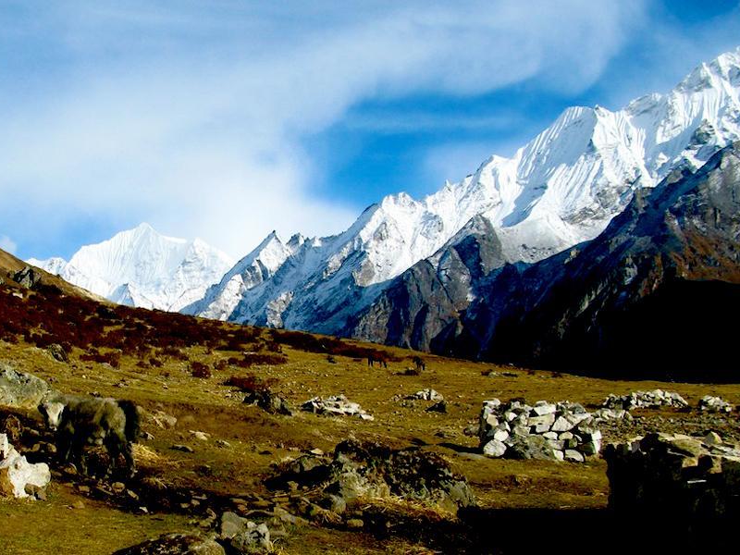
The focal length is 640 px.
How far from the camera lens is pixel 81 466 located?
15938 millimetres

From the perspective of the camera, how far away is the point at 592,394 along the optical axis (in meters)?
44.9

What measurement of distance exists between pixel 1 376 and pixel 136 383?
10.3 metres

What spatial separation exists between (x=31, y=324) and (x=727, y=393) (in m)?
47.6

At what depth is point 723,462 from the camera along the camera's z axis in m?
12.1

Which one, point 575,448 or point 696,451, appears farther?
point 575,448

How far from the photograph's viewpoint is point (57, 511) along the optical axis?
505 inches

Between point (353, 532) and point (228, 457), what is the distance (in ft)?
22.8

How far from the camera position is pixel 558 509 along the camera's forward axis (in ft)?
56.1

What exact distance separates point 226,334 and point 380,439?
35.4 m

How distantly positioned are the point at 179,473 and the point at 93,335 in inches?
1170

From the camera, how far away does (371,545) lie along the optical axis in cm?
1295

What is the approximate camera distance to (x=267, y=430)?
24326mm

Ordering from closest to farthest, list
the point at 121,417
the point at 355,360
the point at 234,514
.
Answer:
the point at 234,514 < the point at 121,417 < the point at 355,360

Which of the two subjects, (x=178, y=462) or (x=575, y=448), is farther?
(x=575, y=448)

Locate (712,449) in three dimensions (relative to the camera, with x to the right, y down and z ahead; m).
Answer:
(7.27, 3.64, 13.73)

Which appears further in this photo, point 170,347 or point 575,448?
point 170,347

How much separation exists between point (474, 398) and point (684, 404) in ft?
40.9

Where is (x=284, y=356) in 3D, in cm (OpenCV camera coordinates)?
(-688, 636, 5172)

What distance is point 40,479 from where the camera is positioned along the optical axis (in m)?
13.6

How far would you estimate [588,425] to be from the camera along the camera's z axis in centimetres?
2727

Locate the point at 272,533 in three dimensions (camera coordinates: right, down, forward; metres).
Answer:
(-1.93, 5.05, 12.71)

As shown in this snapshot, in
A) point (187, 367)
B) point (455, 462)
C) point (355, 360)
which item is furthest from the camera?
point (355, 360)
